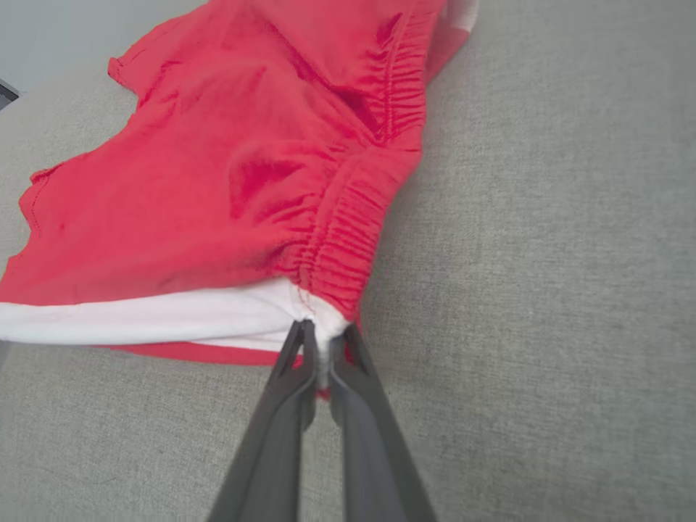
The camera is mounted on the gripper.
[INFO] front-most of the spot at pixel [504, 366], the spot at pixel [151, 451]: The spot at pixel [504, 366]
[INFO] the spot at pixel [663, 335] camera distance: 10.9 centimeters
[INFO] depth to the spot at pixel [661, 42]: 15.4 centimeters
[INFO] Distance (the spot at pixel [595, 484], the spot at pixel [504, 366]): 4.0 centimeters
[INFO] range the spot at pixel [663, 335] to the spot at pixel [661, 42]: 12.4 centimeters
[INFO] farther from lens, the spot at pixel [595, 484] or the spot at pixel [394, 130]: The spot at pixel [394, 130]
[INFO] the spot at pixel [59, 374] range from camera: 21.5 centimeters
